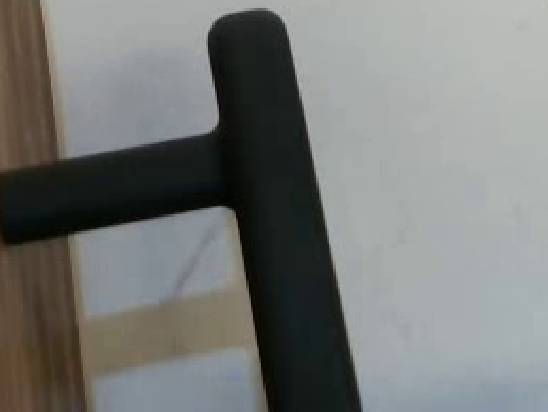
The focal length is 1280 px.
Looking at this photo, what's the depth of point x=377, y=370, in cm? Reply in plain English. Estimated at 27.0 cm.
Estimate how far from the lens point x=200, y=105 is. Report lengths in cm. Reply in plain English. Looks like 30.4 cm.
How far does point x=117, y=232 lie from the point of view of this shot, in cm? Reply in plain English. Looks like 29.3 cm.
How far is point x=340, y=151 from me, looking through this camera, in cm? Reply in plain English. About 29.4 cm from the camera.
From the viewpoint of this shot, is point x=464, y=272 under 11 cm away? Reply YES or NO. NO
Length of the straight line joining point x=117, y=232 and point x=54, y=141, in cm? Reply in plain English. Approximately 2.6 cm.
